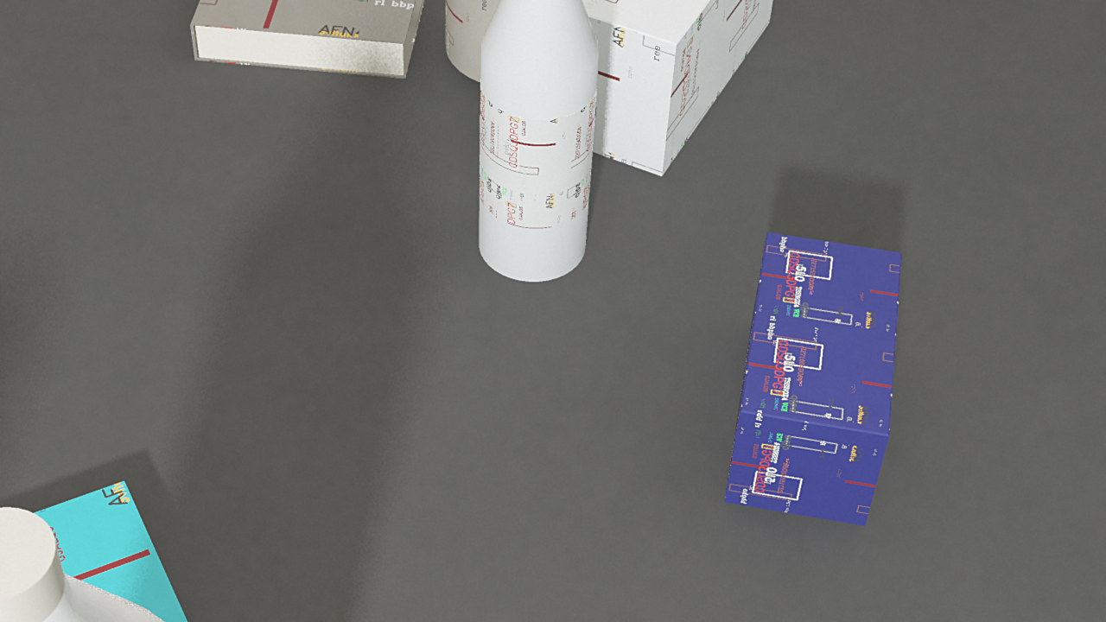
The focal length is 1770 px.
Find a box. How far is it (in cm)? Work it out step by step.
Location: (816, 380)
Edges: (799, 514), (840, 243)
Size in the image = sqrt((840 - 799)^2 + (514 - 243)^2) = 274 px
Real size: about 14.1 cm
Depth = focal length * real size / size in the image = 1770 * 14.1 / 274 = 91.1 cm
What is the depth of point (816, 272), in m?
0.887
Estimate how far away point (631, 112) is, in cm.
101.6
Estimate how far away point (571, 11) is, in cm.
86.4
